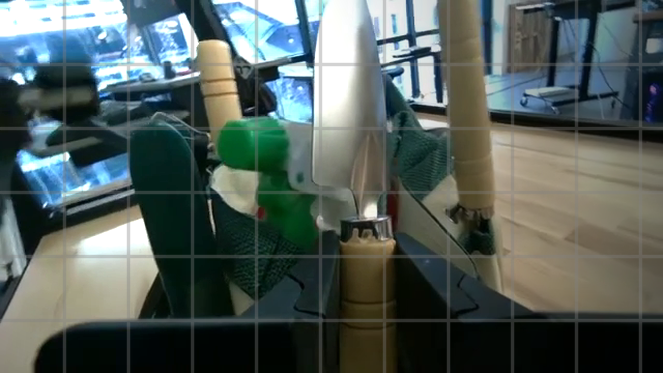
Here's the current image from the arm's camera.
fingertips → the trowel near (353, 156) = 3 cm
